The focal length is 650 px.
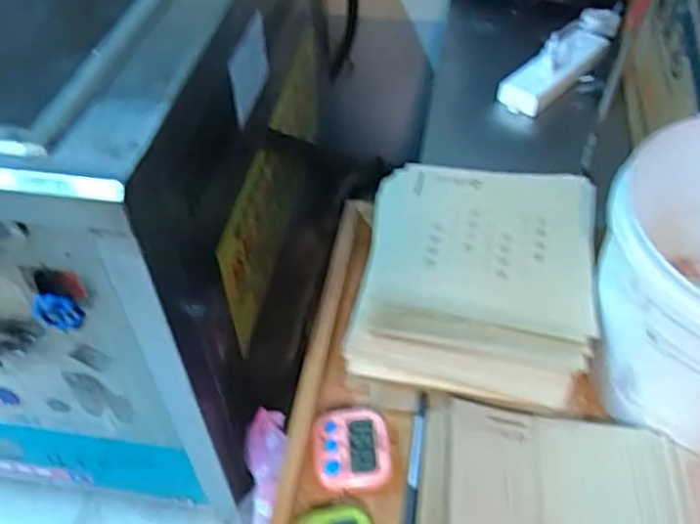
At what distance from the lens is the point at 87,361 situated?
2.756 feet

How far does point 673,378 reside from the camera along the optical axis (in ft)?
1.551

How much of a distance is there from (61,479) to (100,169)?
834mm

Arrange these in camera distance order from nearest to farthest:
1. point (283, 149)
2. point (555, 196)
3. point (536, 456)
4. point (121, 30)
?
point (536, 456), point (555, 196), point (121, 30), point (283, 149)

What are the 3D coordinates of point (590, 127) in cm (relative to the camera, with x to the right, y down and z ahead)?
(27.9, -15.6, 75.9)

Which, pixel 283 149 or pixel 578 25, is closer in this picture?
pixel 578 25

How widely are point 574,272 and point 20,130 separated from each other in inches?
20.50

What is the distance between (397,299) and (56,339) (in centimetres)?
50.4

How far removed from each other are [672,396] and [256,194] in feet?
2.213

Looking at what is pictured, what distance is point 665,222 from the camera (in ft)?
1.920

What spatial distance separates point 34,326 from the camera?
0.854 meters

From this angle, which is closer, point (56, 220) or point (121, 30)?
point (56, 220)

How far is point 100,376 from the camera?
868mm

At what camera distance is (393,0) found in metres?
1.425

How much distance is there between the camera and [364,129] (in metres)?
1.713

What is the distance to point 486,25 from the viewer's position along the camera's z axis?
3.509 feet

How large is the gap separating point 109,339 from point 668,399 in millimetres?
604

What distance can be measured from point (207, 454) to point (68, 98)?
1.675 feet

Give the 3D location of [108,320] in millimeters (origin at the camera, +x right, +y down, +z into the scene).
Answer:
(-278, 67, 750)

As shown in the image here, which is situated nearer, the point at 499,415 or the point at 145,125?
the point at 499,415

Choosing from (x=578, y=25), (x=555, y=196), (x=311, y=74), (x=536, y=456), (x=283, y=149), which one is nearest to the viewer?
(x=536, y=456)

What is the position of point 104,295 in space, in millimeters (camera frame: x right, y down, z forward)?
(-271, 37, 721)

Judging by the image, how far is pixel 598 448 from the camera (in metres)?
0.513
